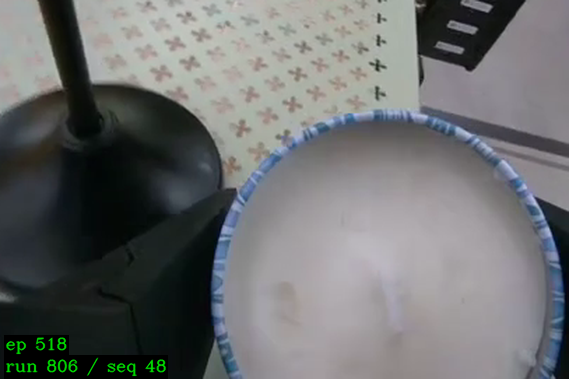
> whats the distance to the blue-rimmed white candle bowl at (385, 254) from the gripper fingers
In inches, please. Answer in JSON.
{"result_in": 0.7}
